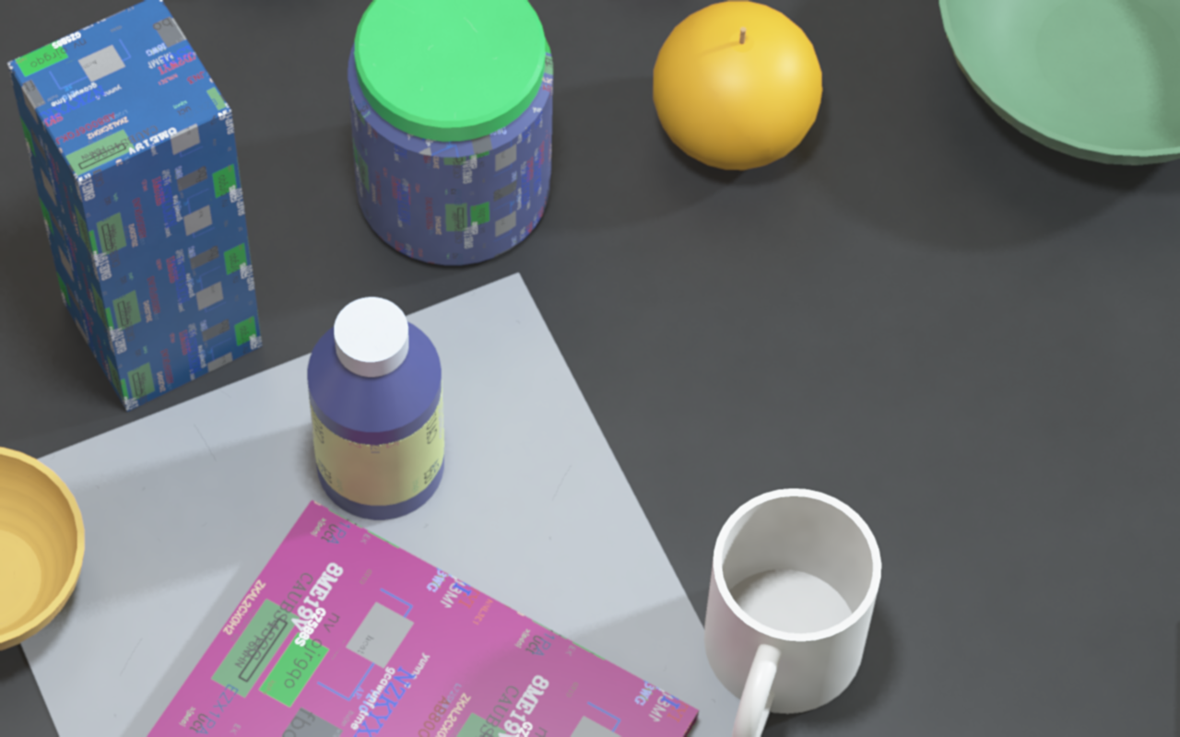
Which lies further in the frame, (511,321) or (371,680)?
(511,321)

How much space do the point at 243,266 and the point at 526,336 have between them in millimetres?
143

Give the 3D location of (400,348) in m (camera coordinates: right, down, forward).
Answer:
(-0.077, -0.008, 1.370)

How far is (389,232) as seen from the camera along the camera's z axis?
1.517 m

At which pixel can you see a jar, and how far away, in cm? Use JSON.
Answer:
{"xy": [451, 125], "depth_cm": 142.7}

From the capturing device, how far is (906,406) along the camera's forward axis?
1500 mm

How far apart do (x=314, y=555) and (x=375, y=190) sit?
0.169m

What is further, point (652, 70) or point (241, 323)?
point (652, 70)

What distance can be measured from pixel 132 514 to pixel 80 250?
13.4cm

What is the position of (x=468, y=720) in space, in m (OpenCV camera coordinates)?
(-0.051, 0.148, 1.411)

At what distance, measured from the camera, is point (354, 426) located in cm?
139.2

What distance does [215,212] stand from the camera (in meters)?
1.391

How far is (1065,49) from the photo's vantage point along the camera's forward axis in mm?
1589

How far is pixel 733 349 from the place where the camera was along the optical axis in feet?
4.961

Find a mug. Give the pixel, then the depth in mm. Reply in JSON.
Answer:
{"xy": [793, 590], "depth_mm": 1451}

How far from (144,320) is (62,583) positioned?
118mm

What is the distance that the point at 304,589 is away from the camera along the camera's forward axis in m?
1.439

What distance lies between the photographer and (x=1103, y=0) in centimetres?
160.3

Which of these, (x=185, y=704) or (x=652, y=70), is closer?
(x=185, y=704)
